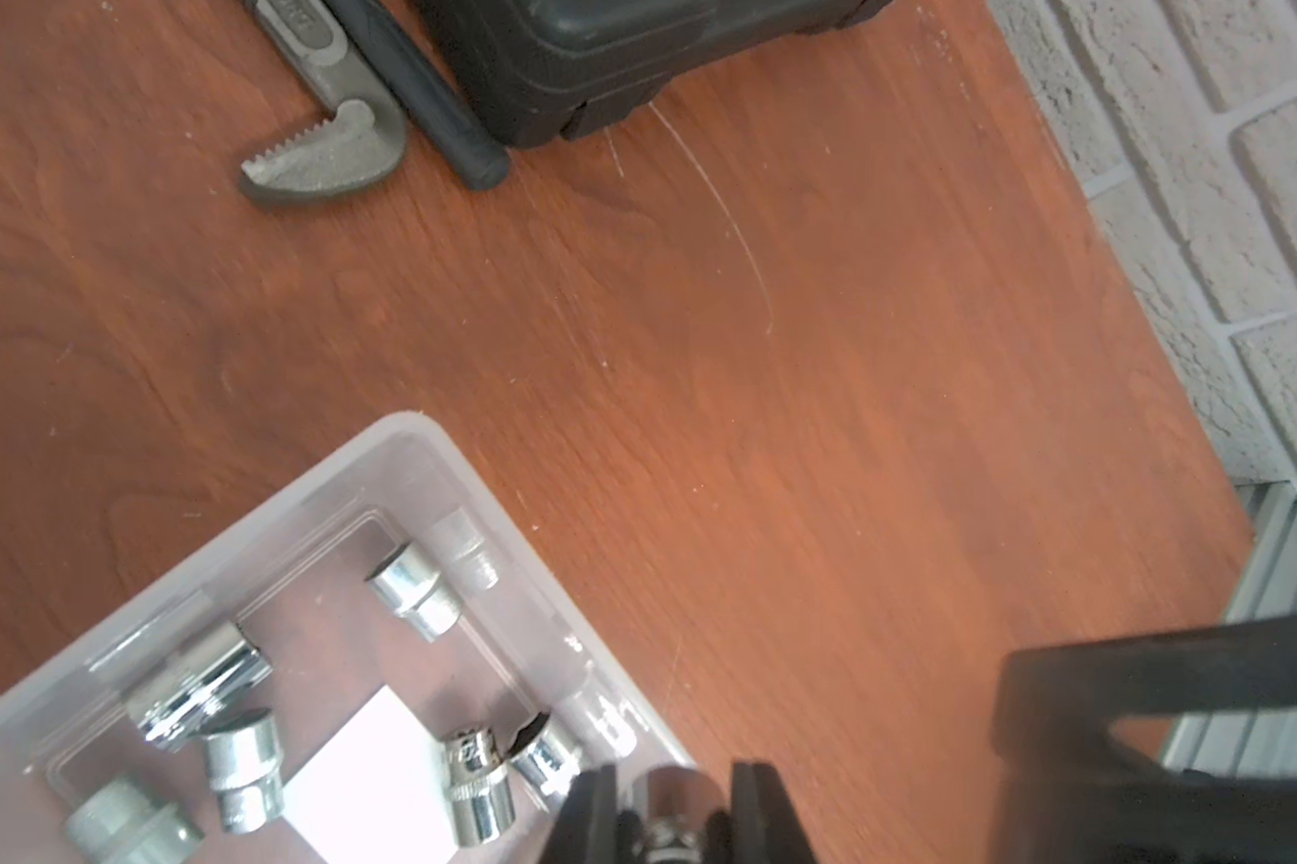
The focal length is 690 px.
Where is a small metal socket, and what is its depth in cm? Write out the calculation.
Pixel: (239, 740)
Edges: (233, 716), (261, 826)
Span in pixels = sqrt((261 - 233)^2 + (826 - 716)^2) = 114 px
Physical span: about 2.6 cm
Depth = focal length * physical span / span in pixels = 690 * 2.6 / 114 = 15.7 cm
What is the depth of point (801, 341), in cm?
29.0
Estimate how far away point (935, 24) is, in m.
0.38
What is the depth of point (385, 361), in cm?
20.9
